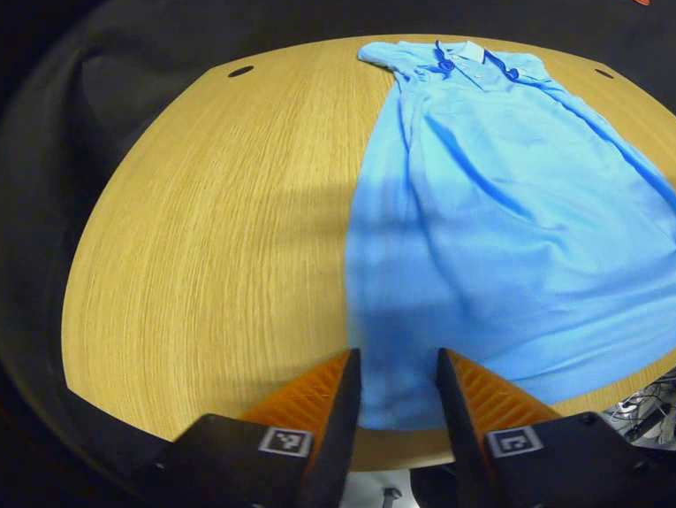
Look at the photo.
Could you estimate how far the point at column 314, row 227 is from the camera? 0.205 metres
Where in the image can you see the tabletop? column 231, row 230
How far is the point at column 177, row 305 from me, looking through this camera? 0.196 metres
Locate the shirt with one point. column 505, row 230
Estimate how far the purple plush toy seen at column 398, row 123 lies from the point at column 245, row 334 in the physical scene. I can't find the purple plush toy in this picture.
